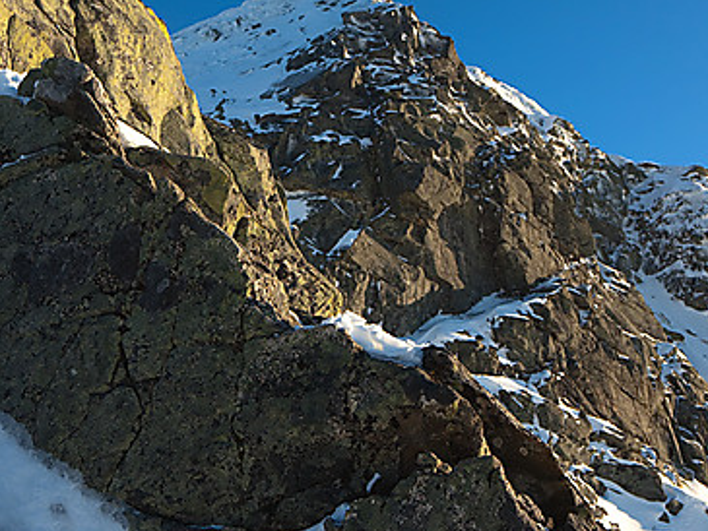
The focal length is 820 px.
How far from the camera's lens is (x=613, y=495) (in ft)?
158

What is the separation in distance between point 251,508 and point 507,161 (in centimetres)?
5858

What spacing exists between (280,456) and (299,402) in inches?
23.3

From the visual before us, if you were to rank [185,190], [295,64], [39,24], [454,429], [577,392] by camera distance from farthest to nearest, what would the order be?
[295,64] → [577,392] → [39,24] → [185,190] → [454,429]

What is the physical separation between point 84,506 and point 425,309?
1828 inches

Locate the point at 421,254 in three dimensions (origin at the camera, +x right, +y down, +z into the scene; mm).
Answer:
(4177, -838, 55296)

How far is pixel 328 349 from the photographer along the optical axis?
30.3 ft

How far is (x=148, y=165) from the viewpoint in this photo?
1121 cm

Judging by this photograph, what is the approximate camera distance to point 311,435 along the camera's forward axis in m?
8.88

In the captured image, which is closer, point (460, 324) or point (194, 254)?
point (194, 254)

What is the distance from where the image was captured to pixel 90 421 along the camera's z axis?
353 inches

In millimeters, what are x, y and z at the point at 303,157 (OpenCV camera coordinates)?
(-3562, -7514, 56796)

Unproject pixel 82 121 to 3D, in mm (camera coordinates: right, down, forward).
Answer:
(-3559, -1889, 10244)

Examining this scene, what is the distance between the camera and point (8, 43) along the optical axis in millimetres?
14142

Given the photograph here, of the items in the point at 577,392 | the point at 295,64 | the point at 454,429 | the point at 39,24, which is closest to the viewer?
the point at 454,429

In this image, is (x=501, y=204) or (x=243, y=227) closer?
(x=243, y=227)

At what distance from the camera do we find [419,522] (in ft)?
27.6

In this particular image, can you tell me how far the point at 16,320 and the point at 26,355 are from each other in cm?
46

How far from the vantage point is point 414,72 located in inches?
2734

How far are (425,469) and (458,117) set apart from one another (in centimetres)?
6038

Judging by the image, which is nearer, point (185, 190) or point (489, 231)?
point (185, 190)

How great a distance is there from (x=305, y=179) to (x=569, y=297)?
63.7ft

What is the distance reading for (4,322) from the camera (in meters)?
9.34
